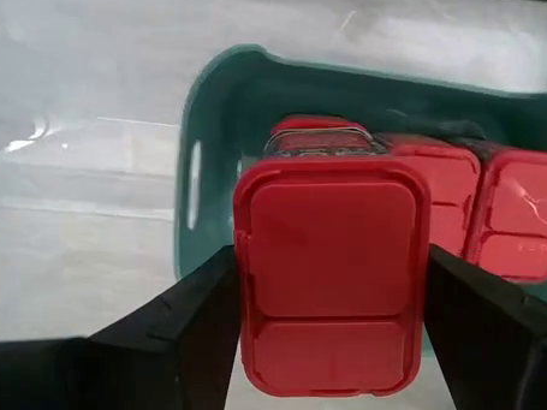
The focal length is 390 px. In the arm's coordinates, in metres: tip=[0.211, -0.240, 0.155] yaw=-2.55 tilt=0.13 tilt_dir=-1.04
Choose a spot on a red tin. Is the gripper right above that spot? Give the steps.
Red tin: at (333, 283)
Where the gripper would land: (333, 261)
Gap right in the picture ≈ -0.001 m
Gap up in the picture ≈ -0.002 m
Picture right, in the arm's axes = (cos(yaw), sin(yaw)) = (cos(-2.55), sin(-2.55)) = (-0.830, -0.558)
Picture up, in the arm's axes = (-sin(yaw), cos(yaw)) = (0.558, -0.830)
Move = gap right * picture right + gap up * picture up = -0.001 * (-0.830, -0.558) + (-0.002) * (0.558, -0.830) = (0.000, 0.002) m
Goal = tip + move = (0.211, -0.240) + (0.000, 0.002) = (0.211, -0.238) m
Distance to move = sqrt(0.000^2 + 0.002^2) = 0.002 m
Lined up (within 0.02 m)? 0.002 < 0.02, so yes
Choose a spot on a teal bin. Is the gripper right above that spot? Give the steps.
Teal bin: at (215, 134)
Where the gripper would land: (333, 261)
Gap right in the picture ≈ -0.056 m
Gap up in the picture ≈ 0.024 m
Picture right, in the arm's axes = (cos(yaw), sin(yaw)) = (cos(-2.55), sin(-2.55)) = (-0.830, -0.558)
Picture up, in the arm's axes = (-sin(yaw), cos(yaw)) = (0.558, -0.830)
Move = gap right * picture right + gap up * picture up = -0.056 * (-0.830, -0.558) + 0.024 * (0.558, -0.830) = (0.060, 0.011) m
Goal = tip + move = (0.211, -0.240) + (0.060, 0.011) = (0.271, -0.229) m
Distance to move = sqrt(0.060^2 + 0.011^2) = 0.061 m
Lined up (within 0.02 m)? 0.061 >= 0.02, so no
